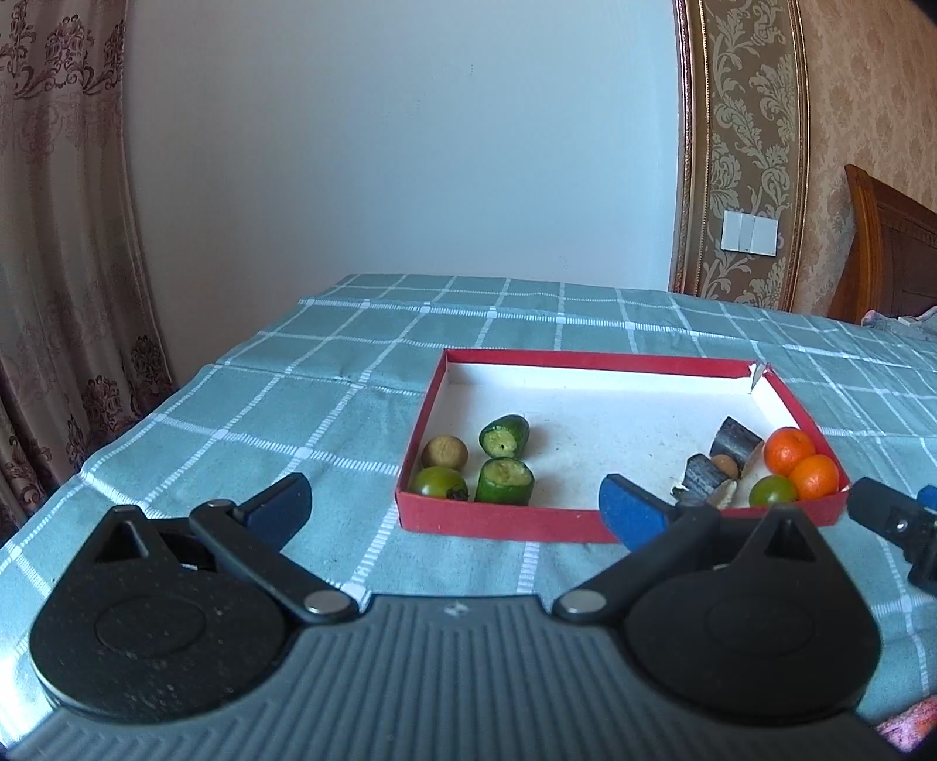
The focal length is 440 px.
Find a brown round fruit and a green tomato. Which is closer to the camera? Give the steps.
Brown round fruit: at (445, 452), depth ≈ 27.8 cm
Green tomato: at (440, 483), depth ≈ 24.2 cm
Depths: 24.2 < 27.8
Closer: green tomato
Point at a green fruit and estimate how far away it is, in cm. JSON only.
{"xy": [773, 490], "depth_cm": 21.8}
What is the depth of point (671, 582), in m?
0.061
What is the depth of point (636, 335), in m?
0.507
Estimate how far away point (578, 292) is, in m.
0.650
